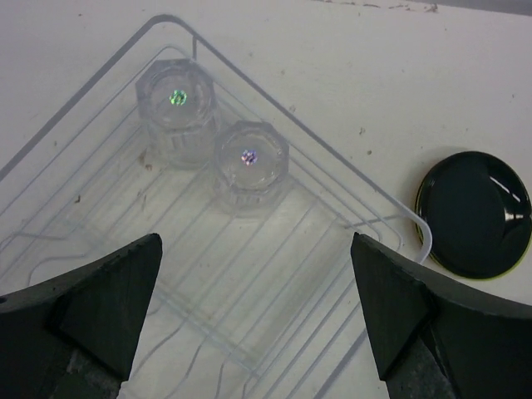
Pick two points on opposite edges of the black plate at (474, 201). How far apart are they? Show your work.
Actual span ≈ 15.0 cm
Opposite edges: (454, 154), (497, 275)
Span in the image = √((497 − 454)² + (275 − 154)²) = 128 px
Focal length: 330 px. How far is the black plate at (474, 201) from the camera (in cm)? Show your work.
Depth = focal length × actual span / span in the image = 330 × 15.0 / 128 = 38.7 cm
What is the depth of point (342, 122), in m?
0.395
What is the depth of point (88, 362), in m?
0.087
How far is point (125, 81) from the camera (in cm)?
36.5
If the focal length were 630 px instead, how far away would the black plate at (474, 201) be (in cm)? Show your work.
Depth = focal length × actual span / span in the image = 630 × 15.0 / 128 = 73.8 cm
